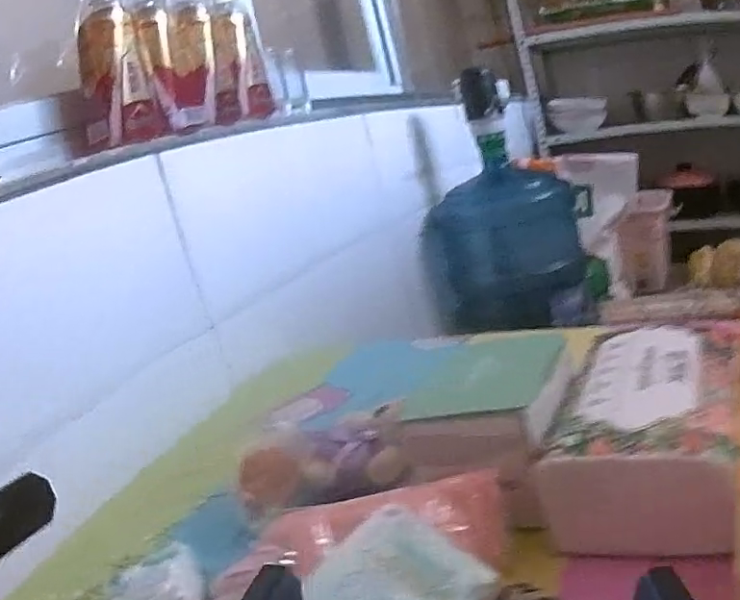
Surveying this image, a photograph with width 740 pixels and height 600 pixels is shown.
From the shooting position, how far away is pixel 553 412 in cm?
26.1

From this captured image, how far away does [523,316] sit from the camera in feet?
3.413

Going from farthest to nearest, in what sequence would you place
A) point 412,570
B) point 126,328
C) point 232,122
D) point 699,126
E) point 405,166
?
point 699,126 → point 405,166 → point 232,122 → point 126,328 → point 412,570

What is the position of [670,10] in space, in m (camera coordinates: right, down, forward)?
(0.990, -1.099, 1.753)

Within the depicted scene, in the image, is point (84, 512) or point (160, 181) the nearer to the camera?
point (84, 512)

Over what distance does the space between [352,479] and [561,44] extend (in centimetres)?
196.5

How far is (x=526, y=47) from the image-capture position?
1.787 metres

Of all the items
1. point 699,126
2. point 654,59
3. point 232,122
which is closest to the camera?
point 232,122

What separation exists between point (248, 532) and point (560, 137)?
71.31 inches

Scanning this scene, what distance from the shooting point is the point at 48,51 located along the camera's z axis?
54.0cm

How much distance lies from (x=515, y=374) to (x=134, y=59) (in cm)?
48.3

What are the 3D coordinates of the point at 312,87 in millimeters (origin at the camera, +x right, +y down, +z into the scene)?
(-107, -364, 972)

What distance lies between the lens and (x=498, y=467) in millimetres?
253

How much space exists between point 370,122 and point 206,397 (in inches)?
21.94

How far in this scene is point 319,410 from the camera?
48.4 cm

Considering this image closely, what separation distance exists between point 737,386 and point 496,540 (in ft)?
0.454

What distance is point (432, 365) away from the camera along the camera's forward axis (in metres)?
0.501

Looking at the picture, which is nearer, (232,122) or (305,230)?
(232,122)

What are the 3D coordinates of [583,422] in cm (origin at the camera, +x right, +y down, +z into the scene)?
(8.9, 5.0, 23.4)

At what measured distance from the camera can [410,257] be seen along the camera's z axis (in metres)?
1.019

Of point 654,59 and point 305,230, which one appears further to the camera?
point 654,59

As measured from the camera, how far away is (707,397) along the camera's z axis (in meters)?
0.223

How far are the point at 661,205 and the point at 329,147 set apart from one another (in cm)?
93.0
